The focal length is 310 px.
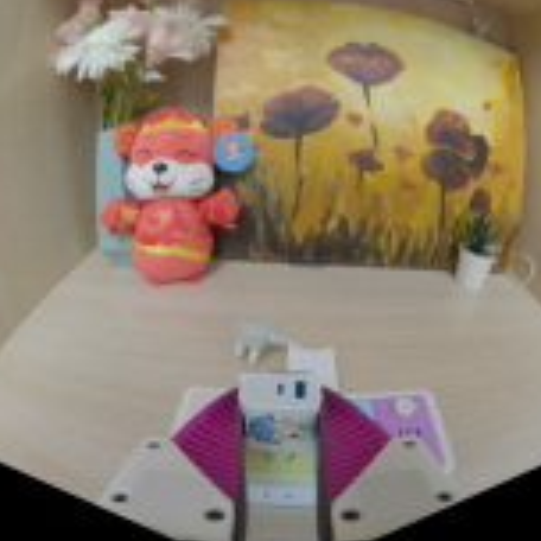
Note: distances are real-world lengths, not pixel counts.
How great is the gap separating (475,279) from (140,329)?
444mm

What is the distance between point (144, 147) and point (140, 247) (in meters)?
0.123

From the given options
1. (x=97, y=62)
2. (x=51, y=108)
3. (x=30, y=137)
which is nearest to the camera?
(x=97, y=62)

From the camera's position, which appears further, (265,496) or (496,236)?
(496,236)

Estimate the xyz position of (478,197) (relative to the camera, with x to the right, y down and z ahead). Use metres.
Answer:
(0.317, -0.111, 0.388)

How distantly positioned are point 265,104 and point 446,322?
14.22 inches

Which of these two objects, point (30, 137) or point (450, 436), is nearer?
point (450, 436)

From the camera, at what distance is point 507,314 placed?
13.05 inches

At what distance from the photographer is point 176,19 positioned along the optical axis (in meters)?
0.272

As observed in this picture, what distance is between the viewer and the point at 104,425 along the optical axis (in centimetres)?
20.6

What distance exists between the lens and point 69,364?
25.9 cm

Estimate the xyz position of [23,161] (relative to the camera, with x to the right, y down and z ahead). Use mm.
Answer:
(-325, -142, 288)

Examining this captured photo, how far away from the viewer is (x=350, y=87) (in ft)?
1.174

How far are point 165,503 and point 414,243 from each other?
1.444ft

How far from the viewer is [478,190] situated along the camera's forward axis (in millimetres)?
384

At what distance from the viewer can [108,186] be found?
0.369 m

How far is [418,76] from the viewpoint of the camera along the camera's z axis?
340 millimetres

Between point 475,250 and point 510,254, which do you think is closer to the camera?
point 475,250

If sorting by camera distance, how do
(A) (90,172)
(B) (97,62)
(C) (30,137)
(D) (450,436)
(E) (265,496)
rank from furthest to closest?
(A) (90,172) → (C) (30,137) → (B) (97,62) → (D) (450,436) → (E) (265,496)

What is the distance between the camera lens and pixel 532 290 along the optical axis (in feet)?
1.214

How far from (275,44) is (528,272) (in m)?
0.527

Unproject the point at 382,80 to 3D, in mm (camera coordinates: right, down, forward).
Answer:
(153, -262, 349)

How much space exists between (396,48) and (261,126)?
0.235 meters
